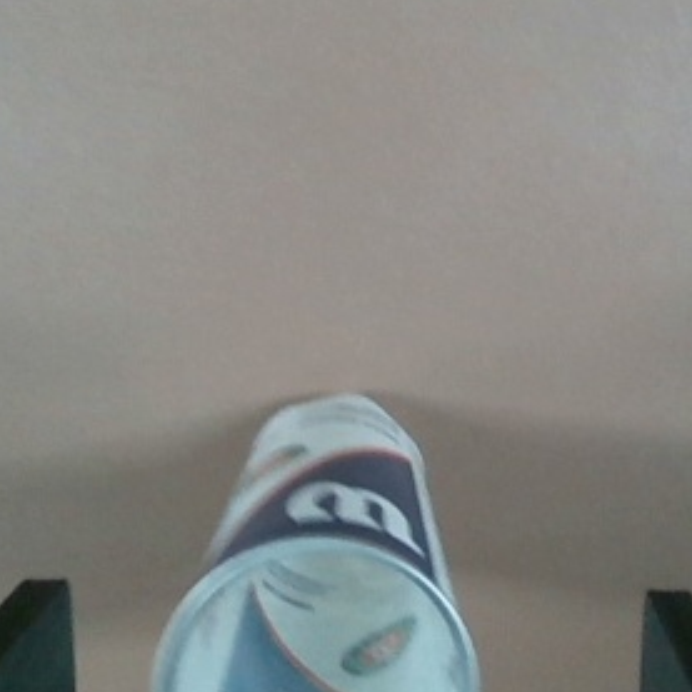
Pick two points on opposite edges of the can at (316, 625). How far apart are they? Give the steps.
True size ≈ 7.3 cm
Edge pixels: (156, 670), (449, 589)
Apparent size = sqrt((449 - 156)^2 + (670 - 589)^2) = 304 px
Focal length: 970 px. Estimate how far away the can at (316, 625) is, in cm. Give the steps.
Distance from the camera = focal length * true size / apparent size = 970 * 7.3 / 304 = 23.3 cm
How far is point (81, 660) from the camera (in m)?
0.432
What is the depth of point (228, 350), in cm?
42.6
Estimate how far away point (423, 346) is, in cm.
43.1
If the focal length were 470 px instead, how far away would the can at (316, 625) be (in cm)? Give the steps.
Distance from the camera = focal length * true size / apparent size = 470 * 7.3 / 304 = 11.3 cm
